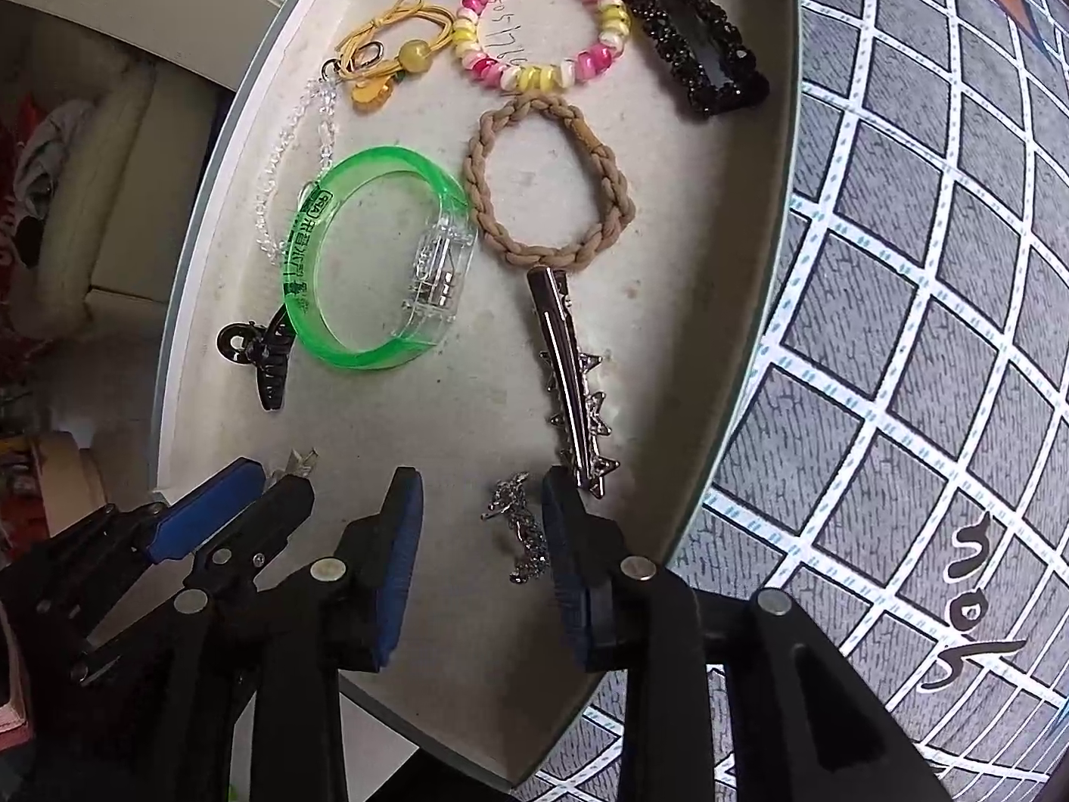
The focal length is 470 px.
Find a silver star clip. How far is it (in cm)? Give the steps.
Location: (567, 379)
Opposite edges: (548, 267), (597, 498)
Size in pixels = √((597 − 548)² + (498 − 267)²) = 236 px
Actual size ≈ 6.6 cm
Distance = focal length × actual size ÷ size in pixels = 470 × 6.6 ÷ 236 = 13.1 cm
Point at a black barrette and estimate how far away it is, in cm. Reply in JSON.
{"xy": [689, 31], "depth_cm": 10.7}
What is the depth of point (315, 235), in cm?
17.2
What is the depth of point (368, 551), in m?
0.087
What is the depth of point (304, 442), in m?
0.177
